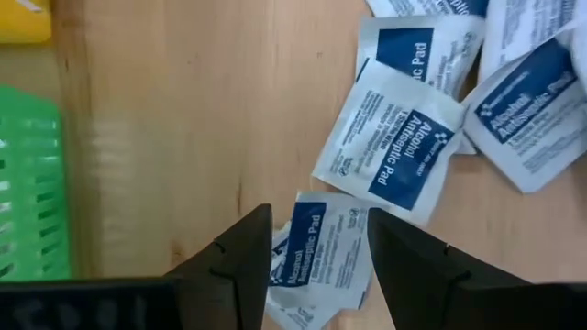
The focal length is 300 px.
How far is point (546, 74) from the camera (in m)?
0.106
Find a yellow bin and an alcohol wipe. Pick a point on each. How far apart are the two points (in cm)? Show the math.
Yellow bin: at (25, 16), depth ≈ 11.0 cm
Alcohol wipe: at (396, 136), depth ≈ 11.5 cm
Gap across the image ≈ 14.6 cm
Depth gap = 11.5 − 11.0 = 0.5 cm
Straight-line distance = √(gap across the image² + depth gap²) = √(14.6² + 0.5²) = 14.6 cm
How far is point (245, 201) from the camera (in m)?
0.127
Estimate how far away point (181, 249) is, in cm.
13.1
